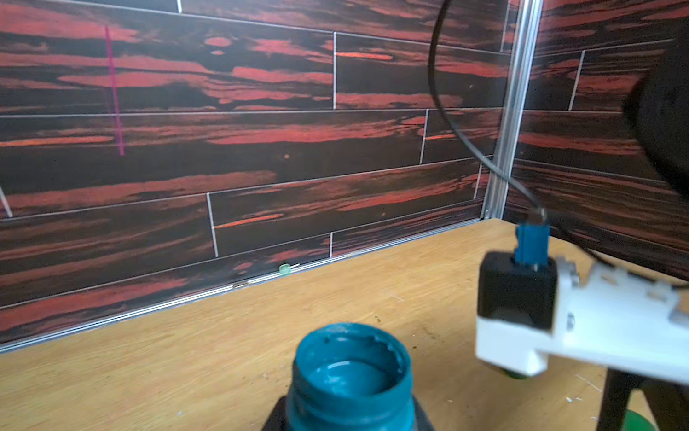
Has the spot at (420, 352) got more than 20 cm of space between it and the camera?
yes

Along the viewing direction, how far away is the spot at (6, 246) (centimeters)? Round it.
38 cm

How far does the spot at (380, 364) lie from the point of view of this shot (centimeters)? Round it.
8 cm

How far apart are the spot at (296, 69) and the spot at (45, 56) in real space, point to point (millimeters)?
296 mm

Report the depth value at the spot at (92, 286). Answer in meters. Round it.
0.44 m

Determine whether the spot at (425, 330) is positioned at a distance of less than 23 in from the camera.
yes

